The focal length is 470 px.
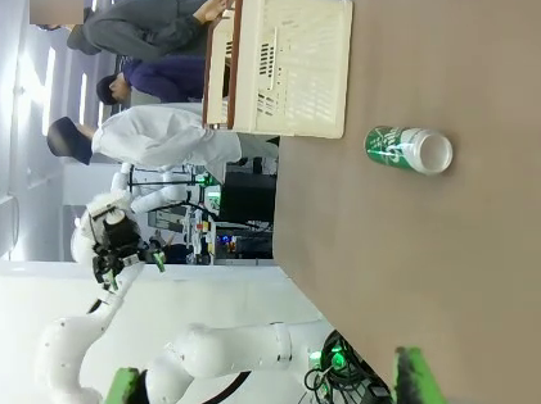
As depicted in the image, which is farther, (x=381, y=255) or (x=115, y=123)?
(x=115, y=123)

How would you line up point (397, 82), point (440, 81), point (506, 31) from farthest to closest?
point (397, 82) > point (440, 81) > point (506, 31)

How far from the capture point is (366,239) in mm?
705

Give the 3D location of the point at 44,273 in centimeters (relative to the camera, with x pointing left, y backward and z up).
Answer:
(101.3, -187.9, -30.7)

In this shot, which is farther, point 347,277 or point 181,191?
point 181,191

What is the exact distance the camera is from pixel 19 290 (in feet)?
5.846

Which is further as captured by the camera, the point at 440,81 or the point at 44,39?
the point at 44,39

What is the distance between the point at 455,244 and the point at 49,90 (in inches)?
202.54

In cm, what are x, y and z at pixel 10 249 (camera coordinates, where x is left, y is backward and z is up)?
(237.1, -375.0, -39.6)

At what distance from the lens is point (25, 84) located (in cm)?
385.8

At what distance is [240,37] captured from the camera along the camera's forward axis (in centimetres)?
72.4

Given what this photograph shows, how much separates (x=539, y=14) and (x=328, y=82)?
43.9cm

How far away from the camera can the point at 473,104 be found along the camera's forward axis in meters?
0.464

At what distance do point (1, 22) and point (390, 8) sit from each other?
3.589 meters

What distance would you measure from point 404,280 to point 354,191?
0.209m

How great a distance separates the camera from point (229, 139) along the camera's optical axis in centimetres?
202.5

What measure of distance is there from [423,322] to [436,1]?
16.03 inches

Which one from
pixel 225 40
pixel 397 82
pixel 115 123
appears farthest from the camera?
pixel 115 123

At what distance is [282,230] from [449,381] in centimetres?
70.2

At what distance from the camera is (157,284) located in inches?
76.85

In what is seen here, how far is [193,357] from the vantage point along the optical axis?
918 millimetres

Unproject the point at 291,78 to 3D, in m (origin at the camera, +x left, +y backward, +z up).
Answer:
(-0.034, -0.757, 0.207)

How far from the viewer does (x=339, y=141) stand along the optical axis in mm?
820
